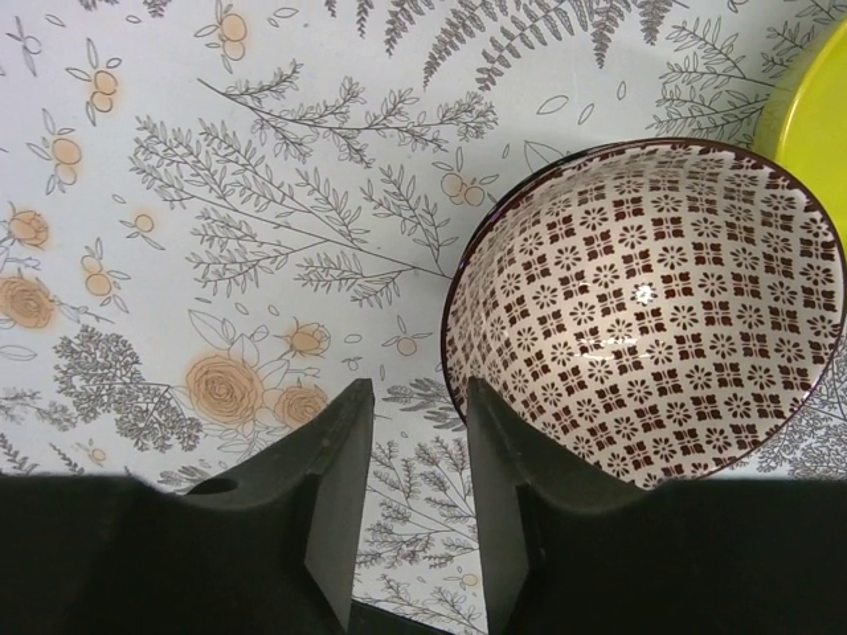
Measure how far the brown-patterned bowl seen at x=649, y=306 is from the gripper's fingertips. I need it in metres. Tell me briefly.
From the end effector fingertips to the brown-patterned bowl seen at x=649, y=306 it is 0.104 metres.
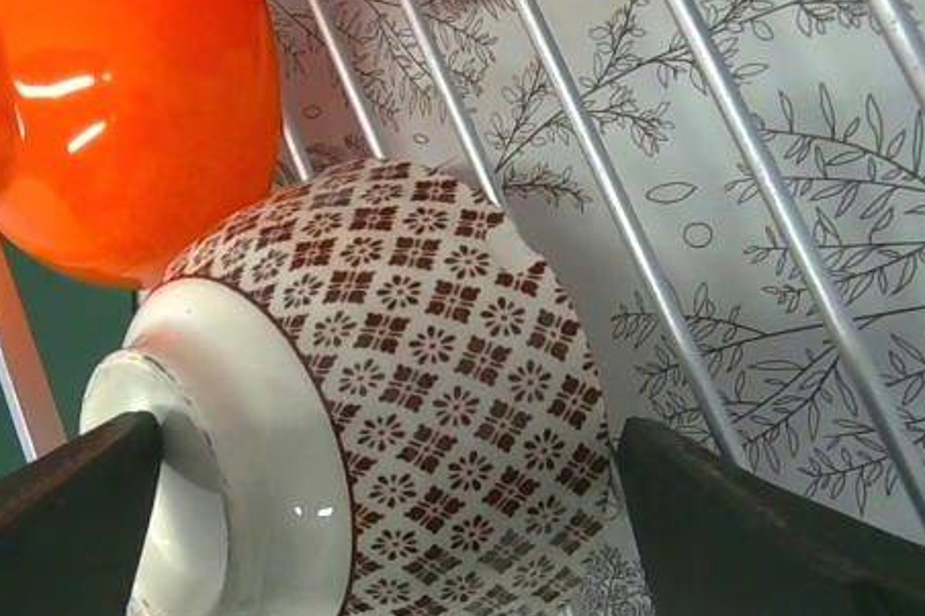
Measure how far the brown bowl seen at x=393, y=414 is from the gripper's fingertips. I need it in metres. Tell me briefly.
From the end effector fingertips to the brown bowl seen at x=393, y=414 it is 0.025 metres.
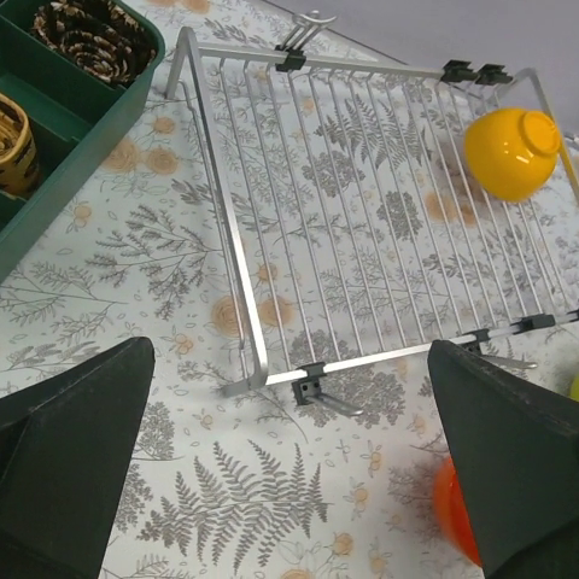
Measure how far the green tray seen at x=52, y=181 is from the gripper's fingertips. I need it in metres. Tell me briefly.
From the end effector fingertips to the green tray seen at x=52, y=181 it is 0.253 metres.
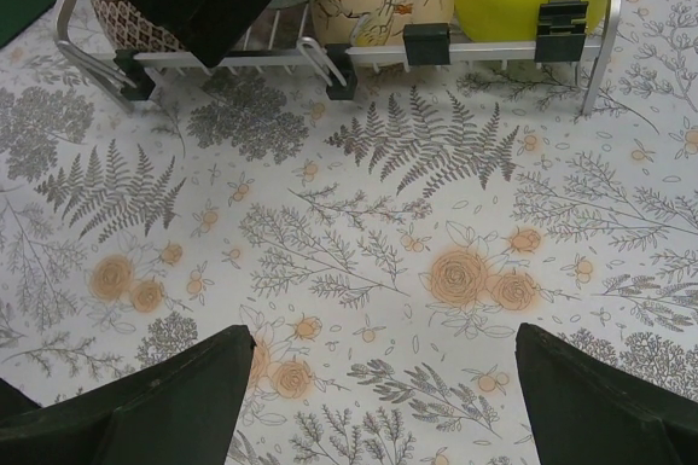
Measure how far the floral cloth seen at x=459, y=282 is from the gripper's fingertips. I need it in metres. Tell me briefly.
From the end effector fingertips to the floral cloth seen at x=459, y=282 it is 0.203 metres.
